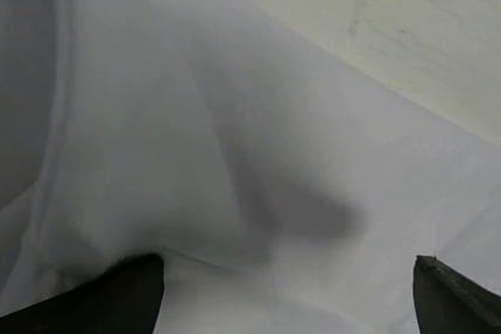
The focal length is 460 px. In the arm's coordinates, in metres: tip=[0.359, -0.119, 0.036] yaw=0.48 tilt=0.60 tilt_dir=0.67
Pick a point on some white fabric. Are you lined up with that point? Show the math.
White fabric: at (213, 144)
Spot straight below the gripper: (249, 223)
Gap right in the picture ~ -0.008 m
Gap up in the picture ~ 0.038 m
Picture right, in the arm's axes = (cos(yaw), sin(yaw)) = (cos(0.48), sin(0.48)) = (0.887, 0.462)
Picture up, in the arm's axes = (-sin(yaw), cos(yaw)) = (-0.462, 0.887)
Move = gap right * picture right + gap up * picture up = -0.008 * (0.887, 0.462) + 0.038 * (-0.462, 0.887) = (-0.025, 0.030) m
New position = tip + move = (0.359, -0.119) + (-0.025, 0.030) = (0.334, -0.089) m
Distance to move = sqrt((-0.025)**2 + 0.030**2) = 0.039 m
Lined up (within 0.02 m)? 0.039 >= 0.02, so no
